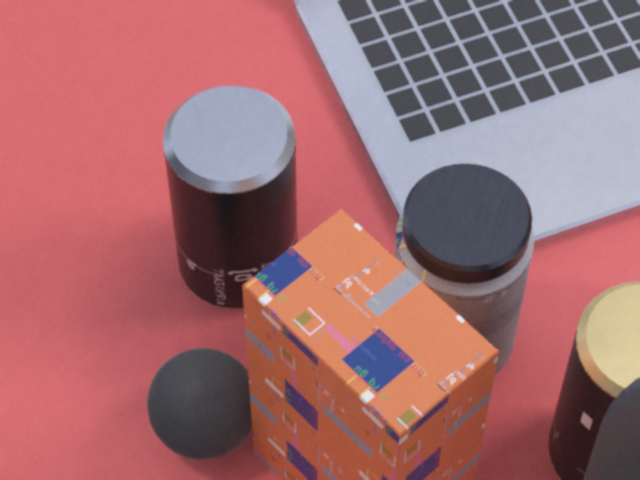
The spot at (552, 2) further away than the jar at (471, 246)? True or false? true
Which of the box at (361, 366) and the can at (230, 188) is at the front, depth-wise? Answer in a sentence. Measured from the camera, the closer of the box at (361, 366) and the can at (230, 188) is the box.
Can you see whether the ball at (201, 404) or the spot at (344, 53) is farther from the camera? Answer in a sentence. In terms of distance to the camera, between the ball at (201, 404) and the spot at (344, 53) the larger belongs to the spot at (344, 53).
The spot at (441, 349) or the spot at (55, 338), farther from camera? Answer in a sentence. Of the pair the spot at (441, 349) and the spot at (55, 338), the one farther out is the spot at (55, 338).
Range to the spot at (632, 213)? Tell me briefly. The spot at (632, 213) sits 38.4 inches from the camera.
